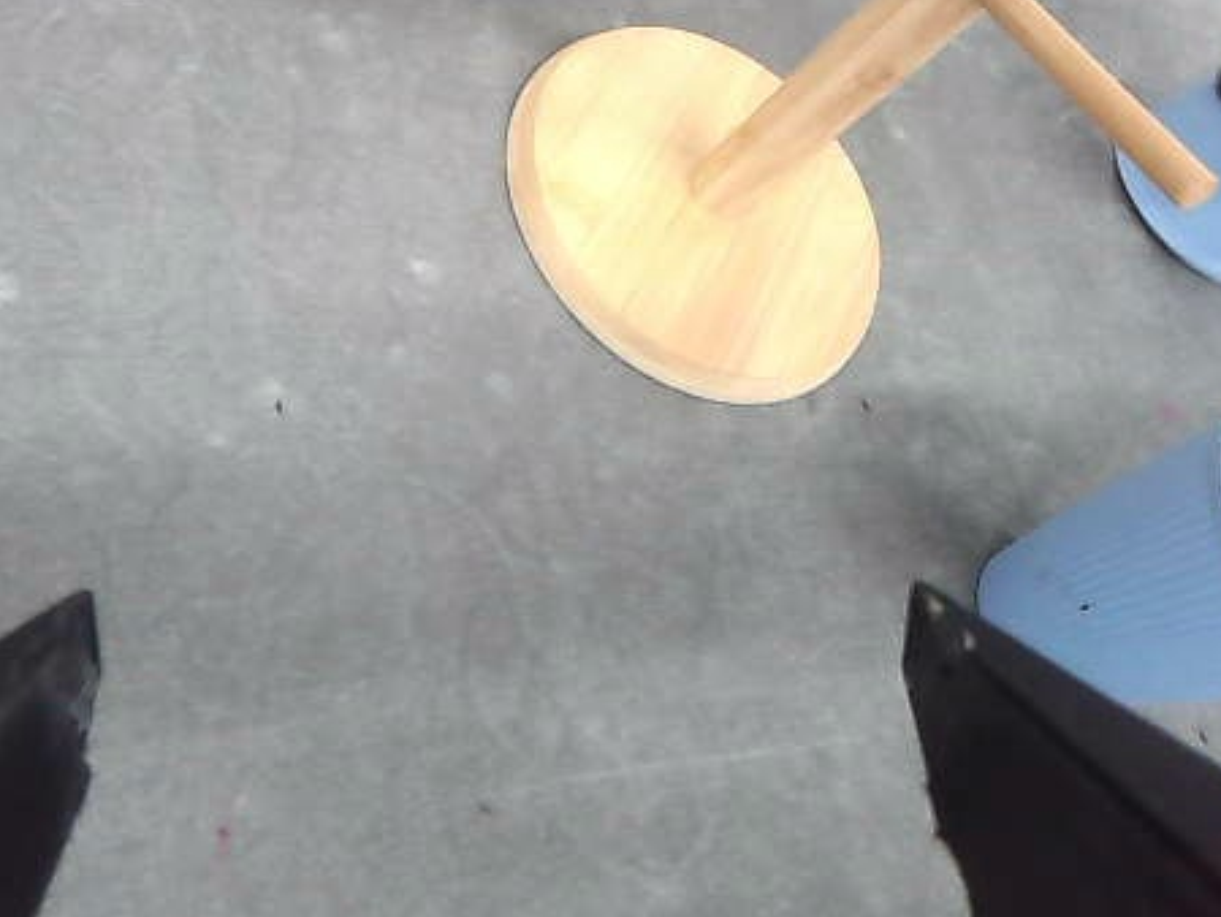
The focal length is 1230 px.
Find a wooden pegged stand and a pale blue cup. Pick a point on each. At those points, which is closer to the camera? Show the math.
Wooden pegged stand: at (690, 199), depth ≈ 43.4 cm
Pale blue cup: at (1184, 584), depth ≈ 34.7 cm
Comparison: 34.7 < 43.4
Closer to the camera: pale blue cup
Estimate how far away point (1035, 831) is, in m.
0.099
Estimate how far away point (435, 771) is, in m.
0.323
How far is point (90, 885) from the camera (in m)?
0.280
